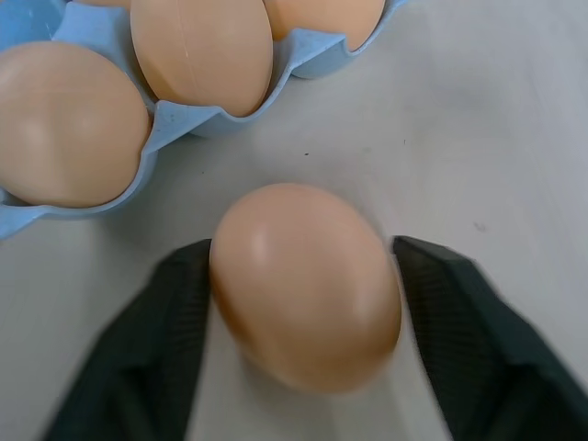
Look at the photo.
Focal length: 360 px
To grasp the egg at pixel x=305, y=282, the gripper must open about 4.3 centimetres.
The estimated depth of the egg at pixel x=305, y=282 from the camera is 7.5 centimetres.
